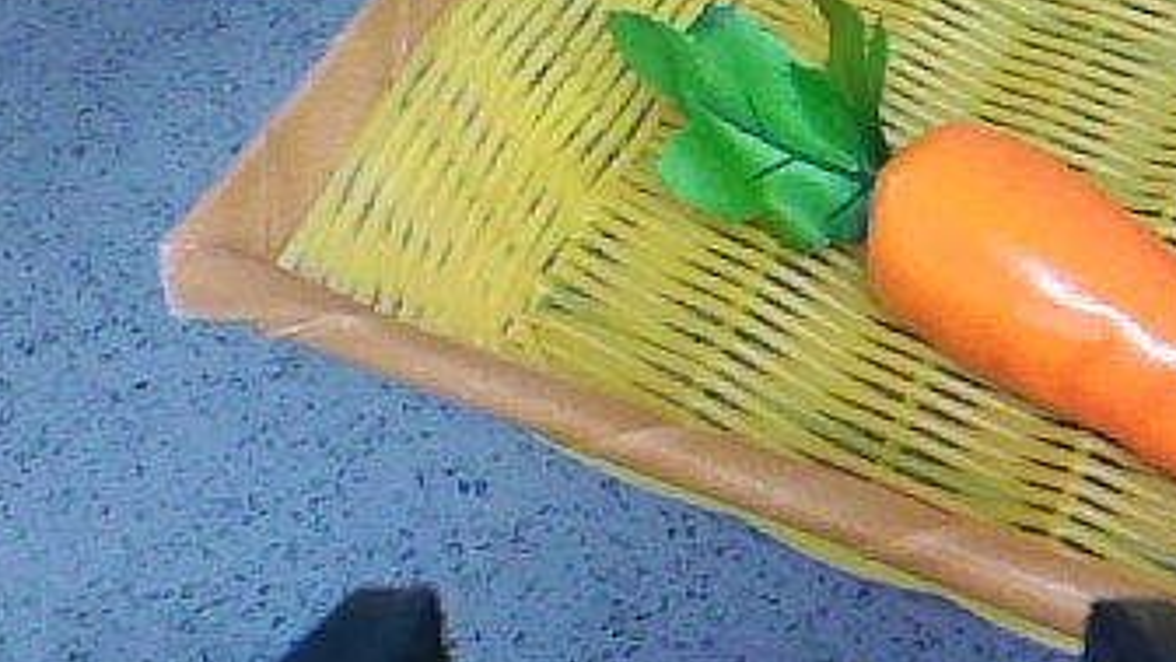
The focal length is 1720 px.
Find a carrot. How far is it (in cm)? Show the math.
Position in the image: (1009, 260)
Edge pixels: (1043, 405), (1147, 231)
Span in pixels = sqrt((1147 - 1043)**2 + (405 - 231)**2) = 203 px
True span ~ 3.7 cm
Distance = focal length * true span / span in pixels = 1720 * 3.7 / 203 = 31.3 cm
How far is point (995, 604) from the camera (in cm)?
23.6
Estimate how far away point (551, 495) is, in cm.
32.9
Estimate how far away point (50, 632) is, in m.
0.32
